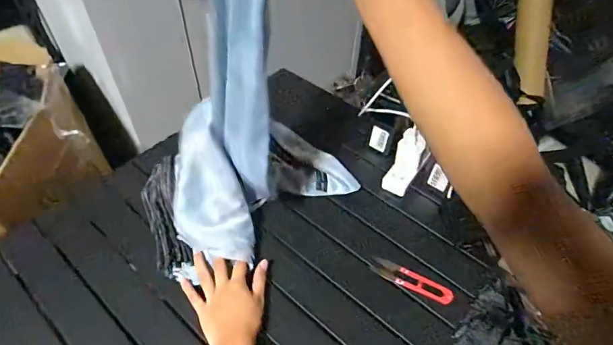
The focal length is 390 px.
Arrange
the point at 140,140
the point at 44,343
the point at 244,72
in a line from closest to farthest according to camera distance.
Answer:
the point at 244,72, the point at 44,343, the point at 140,140

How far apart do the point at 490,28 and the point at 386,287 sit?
1.029 metres

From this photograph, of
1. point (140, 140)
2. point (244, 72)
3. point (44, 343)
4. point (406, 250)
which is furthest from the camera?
point (140, 140)

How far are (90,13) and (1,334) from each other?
52.3 centimetres

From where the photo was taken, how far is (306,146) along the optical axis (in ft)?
2.312

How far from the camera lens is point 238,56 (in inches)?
16.09

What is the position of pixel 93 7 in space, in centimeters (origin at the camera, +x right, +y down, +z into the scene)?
(-37.4, -28.9, 67.7)

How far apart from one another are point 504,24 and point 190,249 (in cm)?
112.3

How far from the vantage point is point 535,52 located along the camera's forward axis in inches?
41.33

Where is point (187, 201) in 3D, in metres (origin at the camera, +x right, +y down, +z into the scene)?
(-0.172, 0.042, 0.557)

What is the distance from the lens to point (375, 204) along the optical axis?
0.671m

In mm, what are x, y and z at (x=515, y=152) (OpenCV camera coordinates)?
(150, -14, 277)

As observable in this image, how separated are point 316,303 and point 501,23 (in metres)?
1.065

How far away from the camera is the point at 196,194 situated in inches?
22.01

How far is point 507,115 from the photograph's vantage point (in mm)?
281

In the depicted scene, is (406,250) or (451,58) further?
(406,250)

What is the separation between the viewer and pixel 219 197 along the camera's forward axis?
22.34 inches

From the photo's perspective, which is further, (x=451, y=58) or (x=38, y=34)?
(x=38, y=34)

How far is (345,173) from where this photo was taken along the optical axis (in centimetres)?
66.8

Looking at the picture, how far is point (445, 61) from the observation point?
0.290m

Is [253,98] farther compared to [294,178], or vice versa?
[294,178]

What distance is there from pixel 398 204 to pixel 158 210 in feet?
1.285

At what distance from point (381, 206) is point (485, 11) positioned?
2.985 feet
